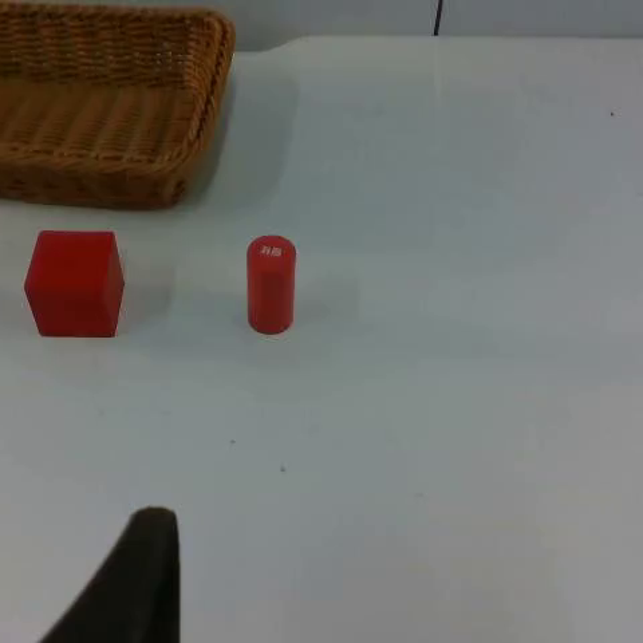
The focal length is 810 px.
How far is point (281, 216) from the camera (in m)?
0.587
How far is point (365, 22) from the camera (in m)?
0.739
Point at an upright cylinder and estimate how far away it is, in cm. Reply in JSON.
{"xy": [271, 284], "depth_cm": 47.8}
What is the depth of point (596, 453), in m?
0.449
